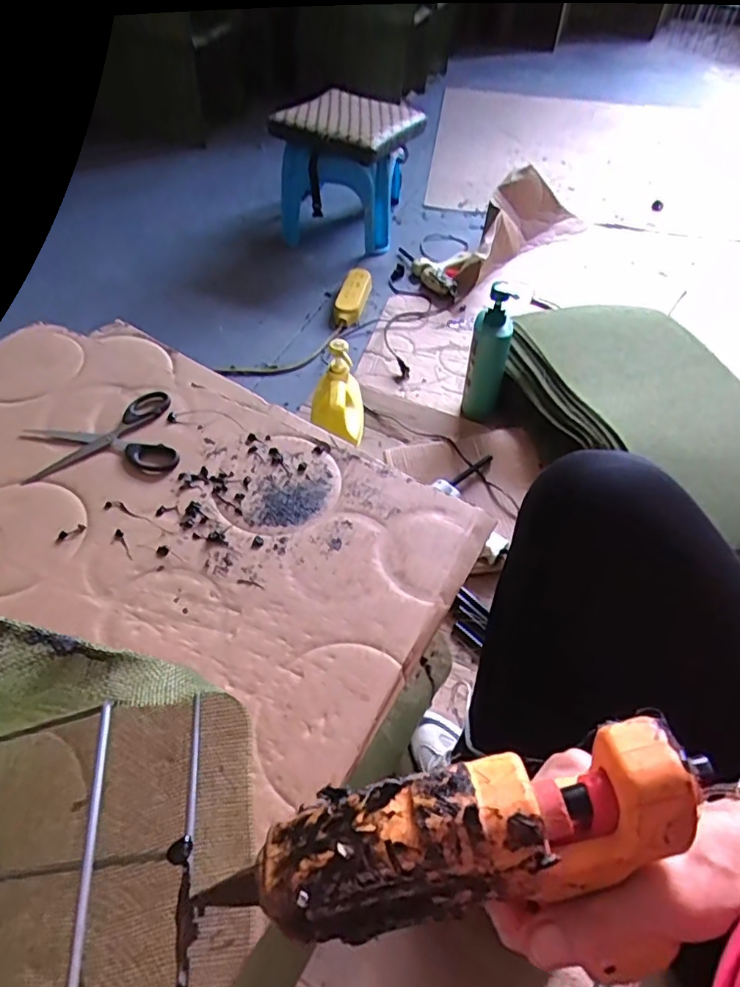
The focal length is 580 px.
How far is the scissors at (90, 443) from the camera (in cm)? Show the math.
Edges: (25, 479), (174, 469)
True span across the view ≈ 14.3 cm
Apparent span = sqrt((174 - 25)^2 + (479 - 469)^2) = 149 px
Depth = focal length * true span / apparent span = 580 * 14.3 / 149 = 55.7 cm
